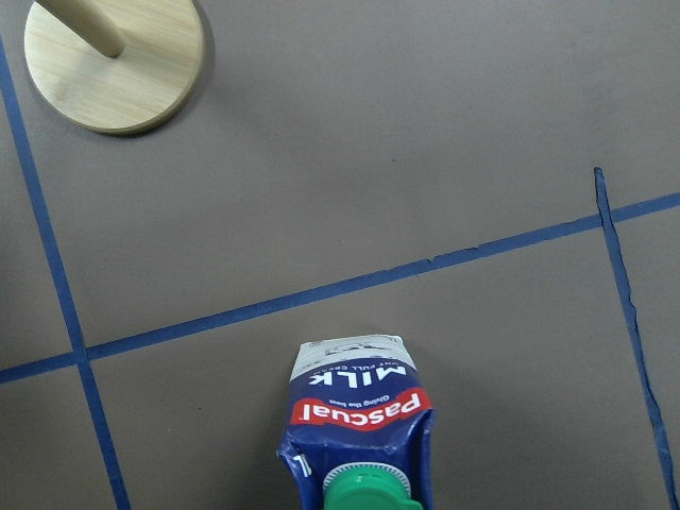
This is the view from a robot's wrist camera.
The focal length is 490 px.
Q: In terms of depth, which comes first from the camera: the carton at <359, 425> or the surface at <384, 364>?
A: carton at <359, 425>
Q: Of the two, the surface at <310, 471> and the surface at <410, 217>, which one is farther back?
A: surface at <410, 217>
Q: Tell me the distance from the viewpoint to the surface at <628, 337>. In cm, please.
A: 36.7
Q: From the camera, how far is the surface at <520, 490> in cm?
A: 36.9
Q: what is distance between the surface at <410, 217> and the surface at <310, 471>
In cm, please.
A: 22.1
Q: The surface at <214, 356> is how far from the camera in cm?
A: 36.4
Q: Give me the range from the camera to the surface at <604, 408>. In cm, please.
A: 36.8
